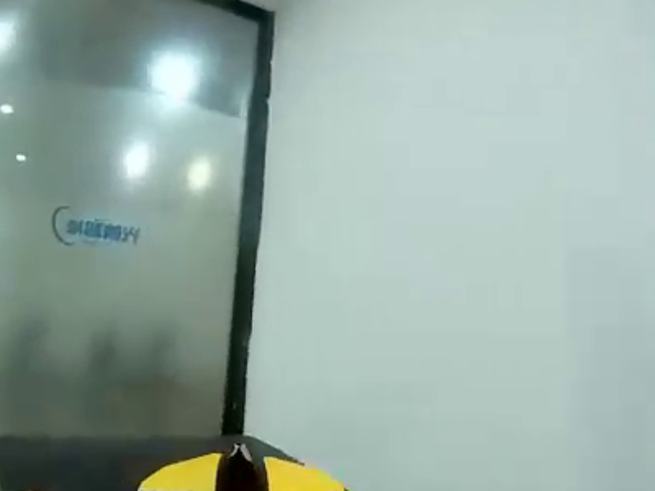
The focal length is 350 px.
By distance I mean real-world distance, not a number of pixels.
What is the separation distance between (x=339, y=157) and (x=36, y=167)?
2.590 feet

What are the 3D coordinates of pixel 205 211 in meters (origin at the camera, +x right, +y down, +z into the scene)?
(-0.355, -0.105, 0.983)

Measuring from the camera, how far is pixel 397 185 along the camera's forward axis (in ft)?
2.10

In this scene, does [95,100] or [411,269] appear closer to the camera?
[411,269]

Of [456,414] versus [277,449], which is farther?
[277,449]

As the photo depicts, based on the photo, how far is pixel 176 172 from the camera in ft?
3.08

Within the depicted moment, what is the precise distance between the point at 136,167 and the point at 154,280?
333 mm

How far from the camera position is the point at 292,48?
107.3cm

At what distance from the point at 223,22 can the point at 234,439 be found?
4.845 feet

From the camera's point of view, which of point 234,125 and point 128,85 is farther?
point 234,125

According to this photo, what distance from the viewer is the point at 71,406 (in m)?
0.64

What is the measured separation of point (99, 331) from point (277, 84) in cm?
96.9

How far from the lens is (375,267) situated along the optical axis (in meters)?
0.65

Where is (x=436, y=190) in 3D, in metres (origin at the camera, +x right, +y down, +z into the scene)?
(0.187, -0.096, 0.568)

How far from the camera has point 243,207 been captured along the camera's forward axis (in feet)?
3.48

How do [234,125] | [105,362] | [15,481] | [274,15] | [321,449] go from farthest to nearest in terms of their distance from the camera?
1. [274,15]
2. [234,125]
3. [105,362]
4. [321,449]
5. [15,481]

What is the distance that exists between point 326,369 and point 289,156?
0.59m

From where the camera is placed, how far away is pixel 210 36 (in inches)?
43.11

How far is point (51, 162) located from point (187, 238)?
0.46 meters

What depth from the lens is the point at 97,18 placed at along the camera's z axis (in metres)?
0.82

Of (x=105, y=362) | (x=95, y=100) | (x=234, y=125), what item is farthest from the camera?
(x=234, y=125)

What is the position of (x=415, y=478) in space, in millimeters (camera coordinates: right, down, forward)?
(164, 362, 460)

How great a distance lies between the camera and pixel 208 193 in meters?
1.00
